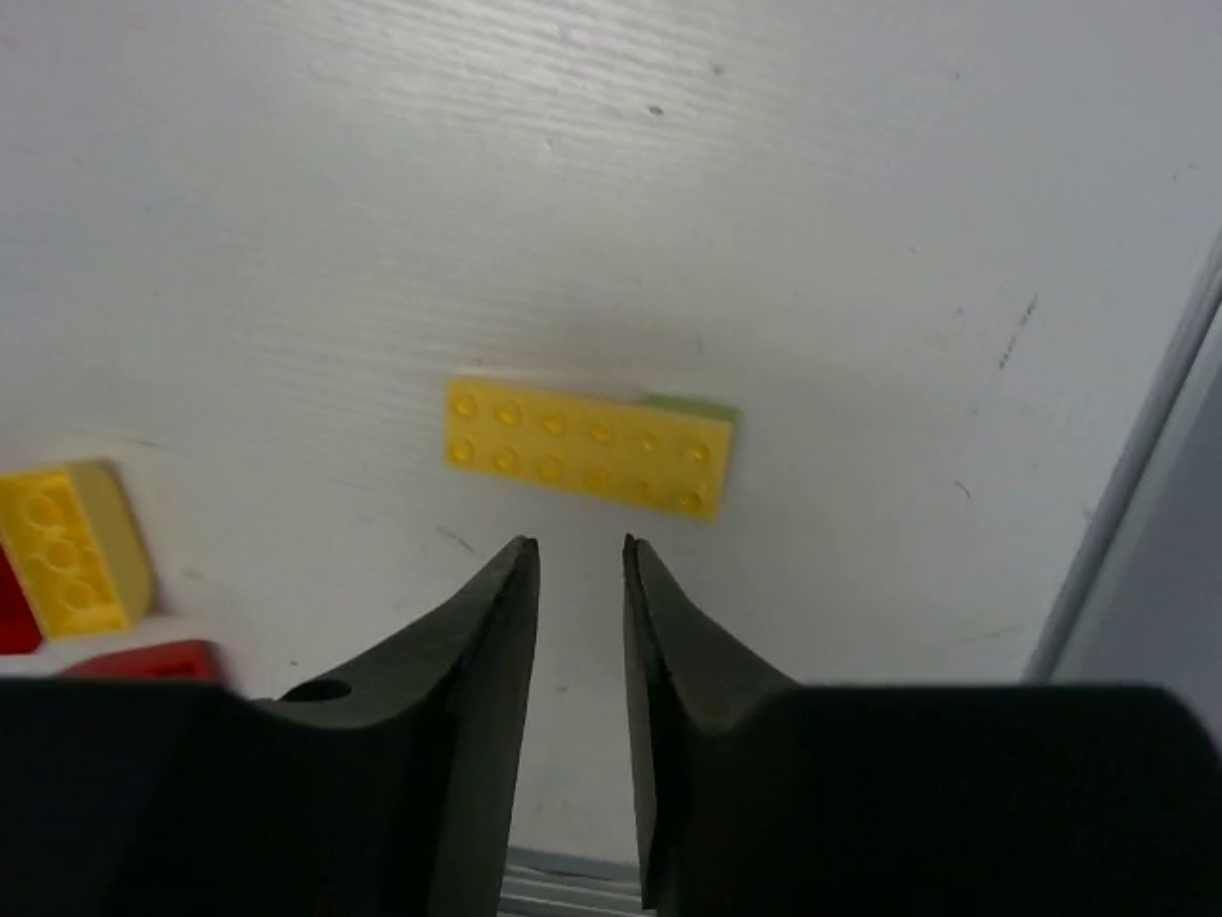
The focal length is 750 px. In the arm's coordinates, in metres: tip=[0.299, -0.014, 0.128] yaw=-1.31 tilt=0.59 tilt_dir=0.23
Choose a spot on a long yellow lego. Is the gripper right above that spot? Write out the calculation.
Long yellow lego: at (652, 457)
Where the gripper would land: (588, 433)
Error right in the picture ≈ 0.020 m
Error up in the picture ≈ -0.005 m
Picture right, in the arm's axes = (cos(yaw), sin(yaw)) = (cos(-1.31), sin(-1.31)) = (0.258, -0.966)
Picture up, in the arm's axes = (-sin(yaw), cos(yaw)) = (0.966, 0.258)
Move = error right × picture right + error up × picture up = 0.020 × (0.258, -0.966) + (-0.005) × (0.966, 0.258) = (0.000, -0.021) m
Target = tip + move = (0.299, -0.014) + (0.000, -0.021) = (0.299, -0.035) m
Length of the move = √(0.000² + (-0.021)²) = 0.021 m
Lined up (within 0.02 m)? 0.021 ≥ 0.02, so no
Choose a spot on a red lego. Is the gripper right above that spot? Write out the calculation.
Red lego: at (20, 629)
Where the gripper would land: (588, 433)
Error right in the picture ≈ -0.203 m
Error up in the picture ≈ -0.073 m
Picture right, in the arm's axes = (cos(yaw), sin(yaw)) = (cos(-1.31), sin(-1.31)) = (0.258, -0.966)
Picture up, in the arm's axes = (-sin(yaw), cos(yaw)) = (0.966, 0.258)
Move = error right × picture right + error up × picture up = -0.203 × (0.258, -0.966) + (-0.073) × (0.966, 0.258) = (-0.123, 0.177) m
Target = tip + move = (0.299, -0.014) + (-0.123, 0.177) = (0.176, 0.163) m
Length of the move = √((-0.123)² + 0.177²) = 0.216 m
Lined up (within 0.02 m)? 0.216 ≥ 0.02, so no
